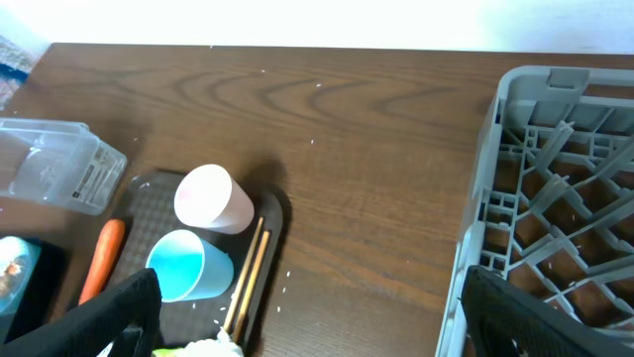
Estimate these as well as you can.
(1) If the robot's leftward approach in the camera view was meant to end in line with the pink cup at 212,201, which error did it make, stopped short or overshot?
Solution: stopped short
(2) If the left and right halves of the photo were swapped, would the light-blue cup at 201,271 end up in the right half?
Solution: yes
